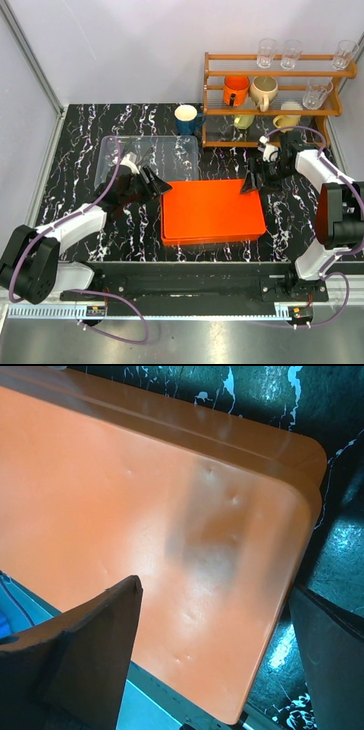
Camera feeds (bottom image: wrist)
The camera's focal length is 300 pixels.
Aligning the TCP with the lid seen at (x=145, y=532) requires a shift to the left.
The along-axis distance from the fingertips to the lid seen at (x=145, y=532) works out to 3.2 centimeters.
